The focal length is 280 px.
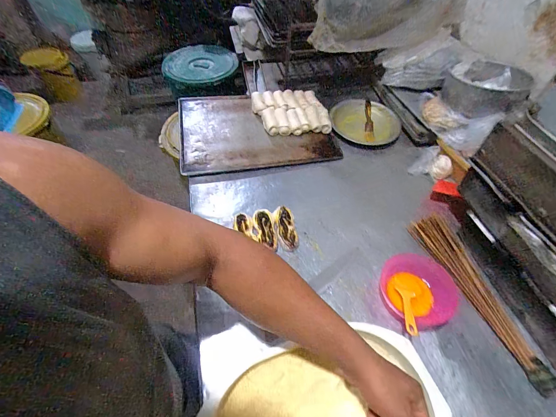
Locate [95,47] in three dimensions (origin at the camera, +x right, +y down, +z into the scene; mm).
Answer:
(-1249, -1107, 1911)

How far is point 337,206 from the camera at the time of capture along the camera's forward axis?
0.714 meters

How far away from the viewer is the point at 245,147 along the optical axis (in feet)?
2.630

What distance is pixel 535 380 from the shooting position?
0.473m

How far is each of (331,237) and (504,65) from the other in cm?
68.6

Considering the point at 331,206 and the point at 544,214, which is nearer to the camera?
the point at 544,214

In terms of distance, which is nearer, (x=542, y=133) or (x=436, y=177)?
(x=542, y=133)

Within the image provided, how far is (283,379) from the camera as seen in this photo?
457 millimetres

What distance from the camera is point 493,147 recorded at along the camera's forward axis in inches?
18.77

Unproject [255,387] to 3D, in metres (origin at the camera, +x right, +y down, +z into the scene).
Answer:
(-0.036, 0.288, 0.448)

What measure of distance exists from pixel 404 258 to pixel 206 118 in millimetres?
694

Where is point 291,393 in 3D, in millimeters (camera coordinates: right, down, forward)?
(21, 298, 449)

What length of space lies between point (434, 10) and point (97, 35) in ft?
6.331

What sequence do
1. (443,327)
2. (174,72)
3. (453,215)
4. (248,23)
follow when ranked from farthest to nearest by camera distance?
(174,72), (248,23), (453,215), (443,327)

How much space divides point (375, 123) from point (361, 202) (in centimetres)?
30.7

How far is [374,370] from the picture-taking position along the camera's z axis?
0.347m

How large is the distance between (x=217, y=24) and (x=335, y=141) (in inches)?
45.66

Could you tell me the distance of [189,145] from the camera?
80.2cm

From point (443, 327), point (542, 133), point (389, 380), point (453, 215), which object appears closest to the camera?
point (389, 380)

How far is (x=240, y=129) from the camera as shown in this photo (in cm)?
85.8

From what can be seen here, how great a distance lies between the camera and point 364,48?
0.819 meters

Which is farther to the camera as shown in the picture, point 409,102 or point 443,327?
point 409,102

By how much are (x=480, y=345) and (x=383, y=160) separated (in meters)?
0.492
